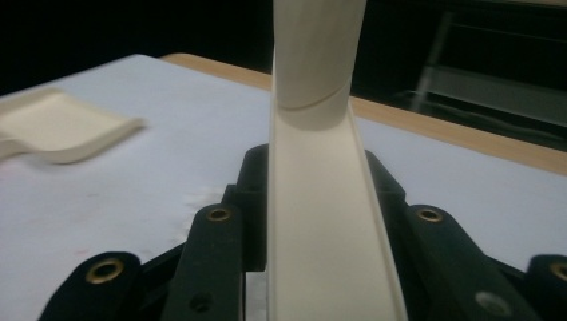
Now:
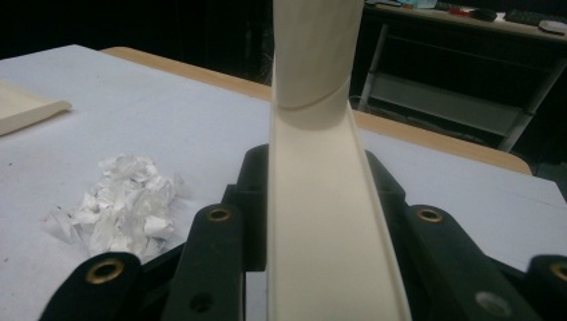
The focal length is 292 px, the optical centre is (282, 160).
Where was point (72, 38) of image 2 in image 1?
[135, 46]
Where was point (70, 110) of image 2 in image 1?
[143, 126]
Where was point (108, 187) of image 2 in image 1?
hidden
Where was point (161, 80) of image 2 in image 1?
[227, 90]
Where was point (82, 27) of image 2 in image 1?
[139, 33]
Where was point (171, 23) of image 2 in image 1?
[221, 23]
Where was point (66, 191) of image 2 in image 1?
[149, 227]
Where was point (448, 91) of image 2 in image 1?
[523, 83]
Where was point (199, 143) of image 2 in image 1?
hidden
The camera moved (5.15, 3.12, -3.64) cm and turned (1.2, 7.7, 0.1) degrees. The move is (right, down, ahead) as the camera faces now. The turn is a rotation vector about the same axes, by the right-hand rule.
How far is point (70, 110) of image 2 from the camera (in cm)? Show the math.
Same point in image 1: (143, 126)
Lens distortion: small
With the camera's turn undone = (143, 126) rotated by (-1.2, -7.7, -0.1) degrees = (92, 130)
Parallax in x = 92 - 70 = 22 px
Pixels from centre = 92 - 282 = -190 px
Depth = (focal length · move right - pixels from centre · move ahead) / parallax = (292 · 5.15 - (-190) · (-3.64)) / 22 = (1503.8 - 691.6) / 22 = 812.2 / 22 = 36.9 cm
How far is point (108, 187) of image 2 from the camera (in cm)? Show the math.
Same point in image 1: hidden, so can't triangulate
Depth ≈ 24.7 cm
